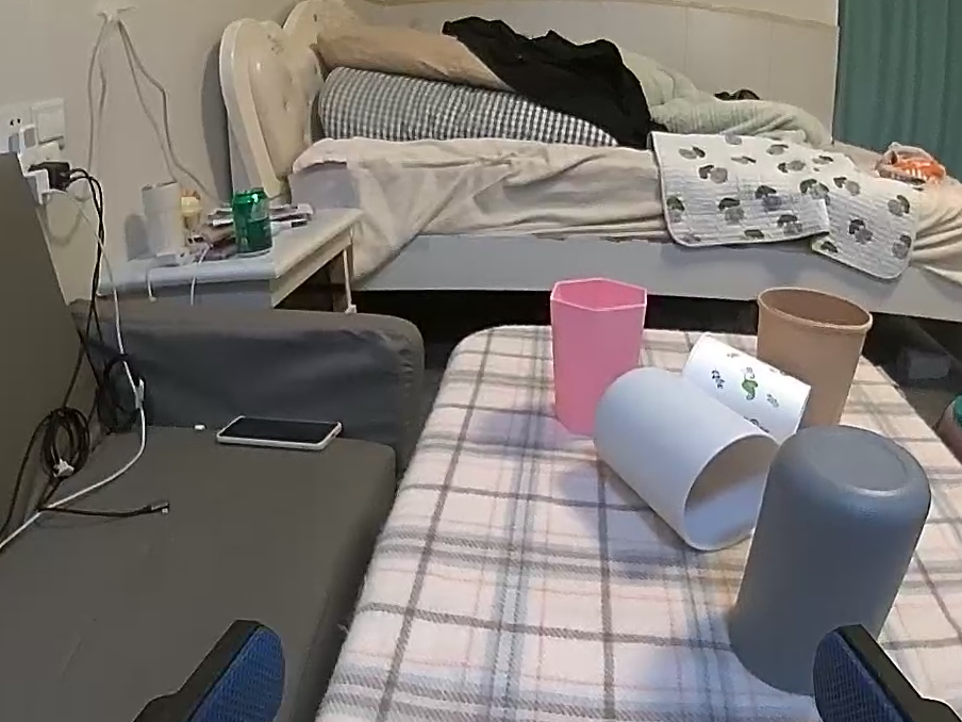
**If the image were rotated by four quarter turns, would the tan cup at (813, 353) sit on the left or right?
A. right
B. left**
A

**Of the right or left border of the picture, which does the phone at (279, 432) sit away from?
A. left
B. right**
B

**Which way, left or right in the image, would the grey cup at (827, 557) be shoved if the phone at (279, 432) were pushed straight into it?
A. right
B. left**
A

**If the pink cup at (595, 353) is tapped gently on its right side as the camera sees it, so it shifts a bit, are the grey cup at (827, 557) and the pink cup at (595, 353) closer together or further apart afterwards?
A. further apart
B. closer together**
A

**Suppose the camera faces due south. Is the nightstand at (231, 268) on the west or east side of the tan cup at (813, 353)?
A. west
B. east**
B

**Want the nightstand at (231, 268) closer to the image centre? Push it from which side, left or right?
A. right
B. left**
B

